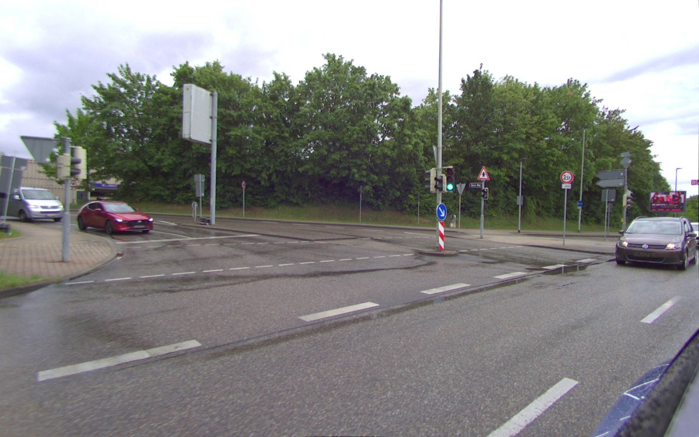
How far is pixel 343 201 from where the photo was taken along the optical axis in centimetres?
3665

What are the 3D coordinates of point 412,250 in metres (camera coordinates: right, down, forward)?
(2.60, 1.32, 13.88)

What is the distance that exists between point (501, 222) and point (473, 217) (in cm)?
307

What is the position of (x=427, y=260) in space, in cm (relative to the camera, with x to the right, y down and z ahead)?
(259, 139, 1126)

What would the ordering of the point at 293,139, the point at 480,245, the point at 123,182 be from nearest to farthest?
the point at 480,245
the point at 293,139
the point at 123,182

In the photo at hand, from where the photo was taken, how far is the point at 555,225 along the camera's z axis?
135ft

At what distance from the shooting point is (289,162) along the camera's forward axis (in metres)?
33.3

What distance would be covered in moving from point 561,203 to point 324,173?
100.0 ft

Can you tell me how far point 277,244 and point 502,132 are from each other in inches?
1354

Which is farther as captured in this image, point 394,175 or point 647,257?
point 394,175

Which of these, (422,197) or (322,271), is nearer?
(322,271)

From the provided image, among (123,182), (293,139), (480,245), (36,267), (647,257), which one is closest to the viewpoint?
(36,267)

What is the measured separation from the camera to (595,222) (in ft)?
153

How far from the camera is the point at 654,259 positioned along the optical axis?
11.1 meters

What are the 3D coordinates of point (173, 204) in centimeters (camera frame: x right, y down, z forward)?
(-1712, -90, 3606)

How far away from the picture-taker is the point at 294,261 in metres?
10.5

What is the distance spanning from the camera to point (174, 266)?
9.45 metres

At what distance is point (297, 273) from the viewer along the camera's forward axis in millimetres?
8701

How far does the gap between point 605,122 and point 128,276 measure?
50.8 metres

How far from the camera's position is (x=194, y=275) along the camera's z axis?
27.2 feet

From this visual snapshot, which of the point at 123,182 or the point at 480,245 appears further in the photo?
the point at 123,182

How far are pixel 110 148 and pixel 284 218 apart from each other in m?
17.6

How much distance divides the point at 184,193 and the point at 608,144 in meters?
49.2
